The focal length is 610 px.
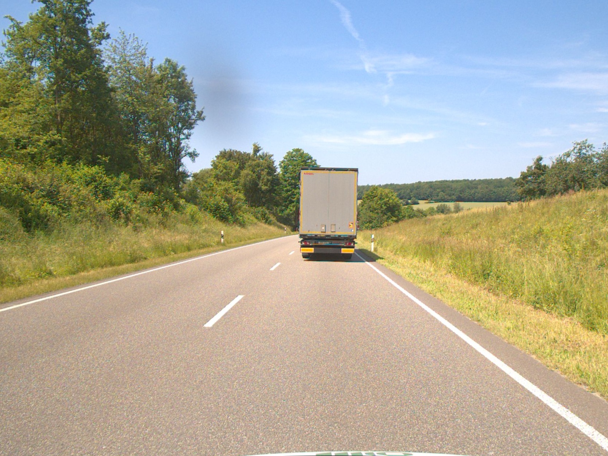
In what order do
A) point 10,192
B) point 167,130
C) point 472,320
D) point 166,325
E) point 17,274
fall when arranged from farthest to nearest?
point 167,130 > point 10,192 > point 17,274 > point 472,320 > point 166,325

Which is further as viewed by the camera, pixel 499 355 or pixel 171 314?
pixel 171 314

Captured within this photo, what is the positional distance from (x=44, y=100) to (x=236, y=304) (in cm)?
4000

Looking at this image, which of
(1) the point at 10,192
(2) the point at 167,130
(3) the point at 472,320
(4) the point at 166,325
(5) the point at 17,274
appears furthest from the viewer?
(2) the point at 167,130

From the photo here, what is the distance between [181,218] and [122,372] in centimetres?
4491

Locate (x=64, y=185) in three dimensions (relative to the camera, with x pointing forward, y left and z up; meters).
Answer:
(31.03, 11.89, 2.00)

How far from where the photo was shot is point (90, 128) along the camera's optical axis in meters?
50.3

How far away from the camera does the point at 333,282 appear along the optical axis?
55.4 feet

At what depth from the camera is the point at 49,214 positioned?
86.1 ft

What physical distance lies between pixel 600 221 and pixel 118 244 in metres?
18.0

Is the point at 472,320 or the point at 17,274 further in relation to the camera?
the point at 17,274

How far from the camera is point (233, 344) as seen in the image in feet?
25.8

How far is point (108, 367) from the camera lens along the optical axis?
21.9 ft

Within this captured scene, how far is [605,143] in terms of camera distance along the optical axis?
7142 cm

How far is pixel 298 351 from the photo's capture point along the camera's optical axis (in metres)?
7.54

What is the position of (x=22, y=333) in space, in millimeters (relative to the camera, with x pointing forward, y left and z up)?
(8626, 3862, -1379)

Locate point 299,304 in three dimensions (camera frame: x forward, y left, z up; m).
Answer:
(11.91, 0.09, -1.42)

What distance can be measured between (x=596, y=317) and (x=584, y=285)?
3.52 ft

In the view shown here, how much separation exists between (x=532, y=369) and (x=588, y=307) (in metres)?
3.84

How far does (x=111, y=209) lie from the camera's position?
1411 inches

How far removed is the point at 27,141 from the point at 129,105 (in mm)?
18706

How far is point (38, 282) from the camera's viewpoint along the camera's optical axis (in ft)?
52.0
